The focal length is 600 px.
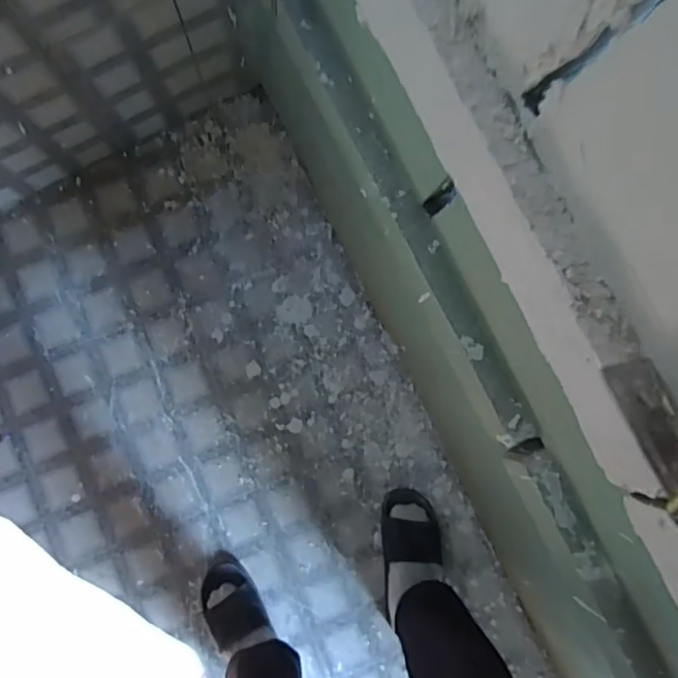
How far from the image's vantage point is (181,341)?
1198 millimetres

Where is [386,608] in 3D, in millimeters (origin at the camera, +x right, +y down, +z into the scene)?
(86, 521, 1198)

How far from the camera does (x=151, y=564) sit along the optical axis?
1170 millimetres

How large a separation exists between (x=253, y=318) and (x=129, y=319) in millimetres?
251

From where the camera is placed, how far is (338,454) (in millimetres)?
1222

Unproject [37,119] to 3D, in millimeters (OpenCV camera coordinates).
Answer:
(-491, -357, 933)

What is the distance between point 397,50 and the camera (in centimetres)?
47.1

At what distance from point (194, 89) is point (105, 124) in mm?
182

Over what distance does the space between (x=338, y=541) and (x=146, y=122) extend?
0.906 meters

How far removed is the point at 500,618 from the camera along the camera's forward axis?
125.5 centimetres

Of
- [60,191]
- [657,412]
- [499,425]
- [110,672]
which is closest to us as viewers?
[657,412]

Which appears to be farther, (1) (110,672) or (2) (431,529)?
(1) (110,672)

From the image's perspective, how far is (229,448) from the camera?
47.12 inches

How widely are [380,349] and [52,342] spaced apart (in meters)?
0.663

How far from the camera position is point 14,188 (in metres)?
1.125

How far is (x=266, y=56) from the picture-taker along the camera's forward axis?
106.9 centimetres

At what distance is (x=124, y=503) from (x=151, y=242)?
1.713 ft

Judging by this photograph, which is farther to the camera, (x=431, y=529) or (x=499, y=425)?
(x=431, y=529)

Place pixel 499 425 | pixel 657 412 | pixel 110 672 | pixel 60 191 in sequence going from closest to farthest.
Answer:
pixel 657 412
pixel 499 425
pixel 60 191
pixel 110 672

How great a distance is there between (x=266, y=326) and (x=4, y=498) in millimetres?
612

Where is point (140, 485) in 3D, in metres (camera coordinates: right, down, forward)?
(-0.395, 0.286, 1.170)

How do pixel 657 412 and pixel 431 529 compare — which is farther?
pixel 431 529

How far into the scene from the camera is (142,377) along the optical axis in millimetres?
1183
